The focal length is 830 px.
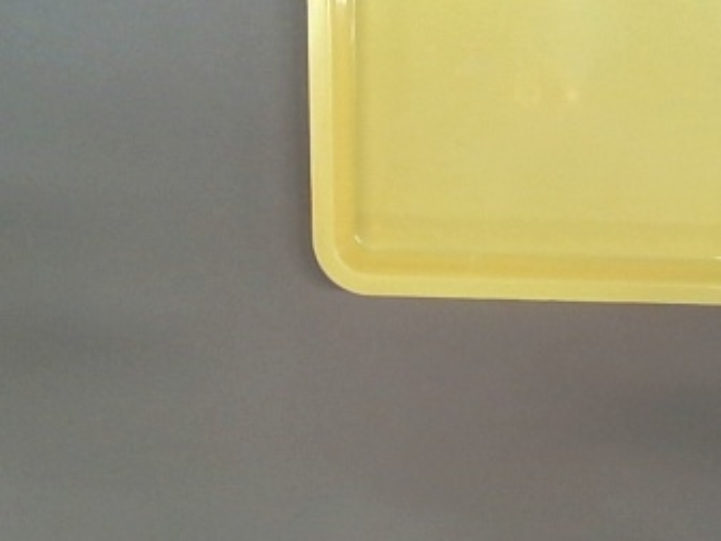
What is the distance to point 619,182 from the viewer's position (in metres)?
0.535

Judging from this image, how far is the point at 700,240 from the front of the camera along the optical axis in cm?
53.7

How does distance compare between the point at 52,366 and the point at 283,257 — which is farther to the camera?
the point at 52,366

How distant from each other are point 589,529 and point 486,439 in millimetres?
106

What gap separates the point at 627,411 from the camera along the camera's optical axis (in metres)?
0.571

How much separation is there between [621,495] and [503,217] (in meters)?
0.225

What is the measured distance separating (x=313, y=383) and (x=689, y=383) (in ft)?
0.878

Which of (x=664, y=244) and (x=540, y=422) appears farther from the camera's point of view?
(x=540, y=422)

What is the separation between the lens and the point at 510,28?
522 mm

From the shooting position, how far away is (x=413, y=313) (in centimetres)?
57.7

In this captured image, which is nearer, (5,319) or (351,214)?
(351,214)

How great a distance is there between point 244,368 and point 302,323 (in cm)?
5.4

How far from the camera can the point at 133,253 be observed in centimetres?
59.6

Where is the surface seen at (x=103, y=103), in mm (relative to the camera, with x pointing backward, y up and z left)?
(-574, 110, 166)

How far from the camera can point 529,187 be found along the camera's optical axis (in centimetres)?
54.5

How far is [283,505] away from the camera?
0.628m

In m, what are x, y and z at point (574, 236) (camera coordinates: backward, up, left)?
(-0.549, 0.023, -0.145)

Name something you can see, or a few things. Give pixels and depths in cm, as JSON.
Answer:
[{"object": "yellow tray", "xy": [580, 80], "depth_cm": 52.3}]
